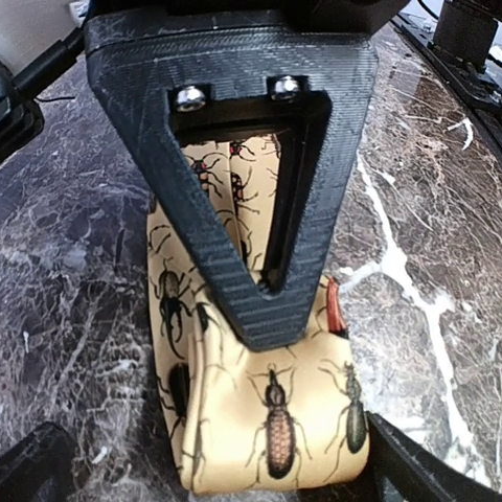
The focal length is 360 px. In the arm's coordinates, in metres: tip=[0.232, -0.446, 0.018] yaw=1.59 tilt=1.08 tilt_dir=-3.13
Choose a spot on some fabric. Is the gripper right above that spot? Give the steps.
Fabric: at (268, 420)
Going straight down, the gripper lands at: (213, 442)
Gap right in the picture: about 0.013 m
Gap up in the picture: about 0.002 m
Picture right, in the arm's axes = (cos(yaw), sin(yaw)) = (cos(1.59), sin(1.59)) = (-0.019, 1.000)
Picture up, in the arm's axes = (-sin(yaw), cos(yaw)) = (-1.000, -0.019)
Move = gap right * picture right + gap up * picture up = 0.013 * (-0.019, 1.000) + 0.002 * (-1.000, -0.019) = (-0.002, 0.013) m
Target = tip + move = (0.232, -0.446) + (-0.002, 0.013) = (0.230, -0.433) m
Length of the move = sqrt((-0.002)^2 + 0.013^2) = 0.013 m
Lined up (within 0.02 m)? 0.013 < 0.02, so yes
